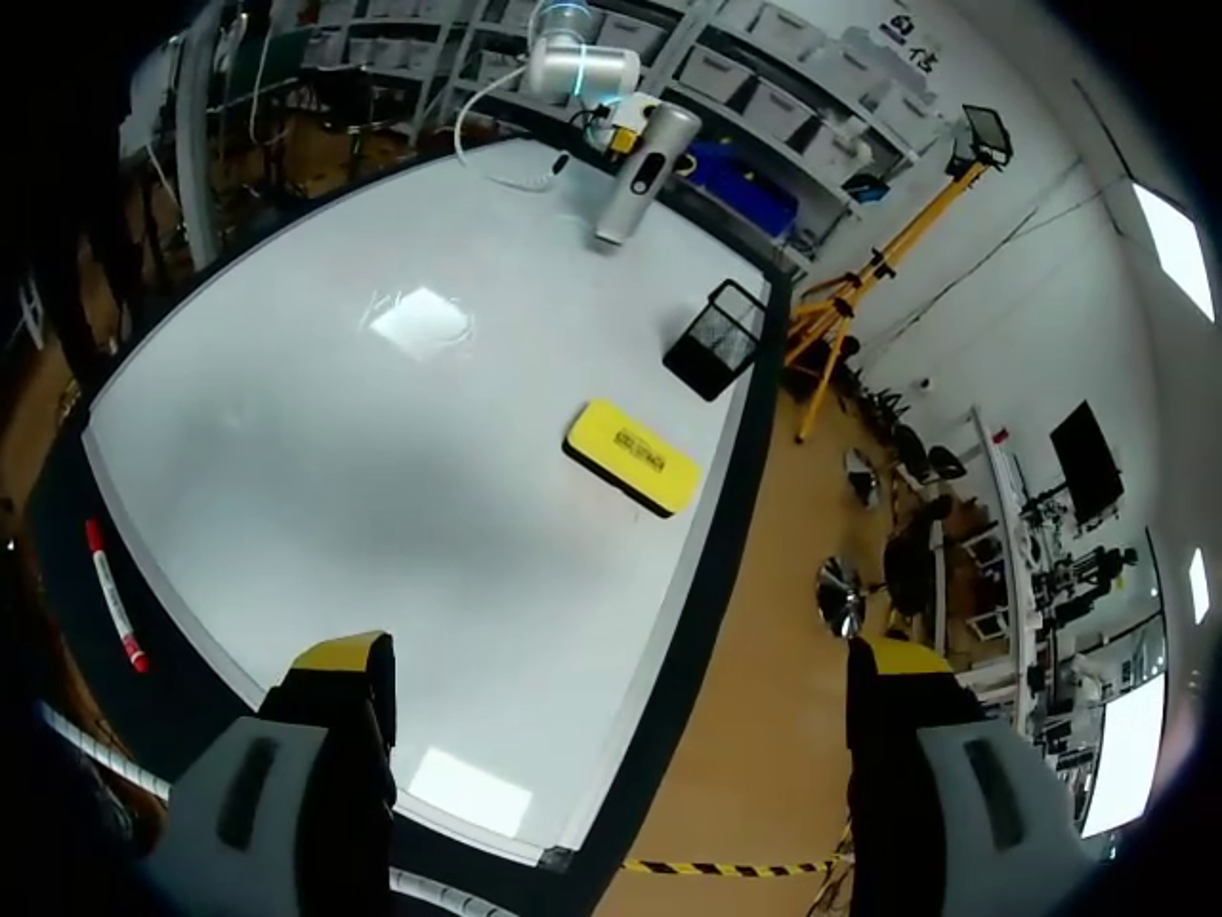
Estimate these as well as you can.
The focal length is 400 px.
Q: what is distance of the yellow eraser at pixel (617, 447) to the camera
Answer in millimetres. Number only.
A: 315
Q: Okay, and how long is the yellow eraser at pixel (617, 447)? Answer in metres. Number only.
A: 0.112
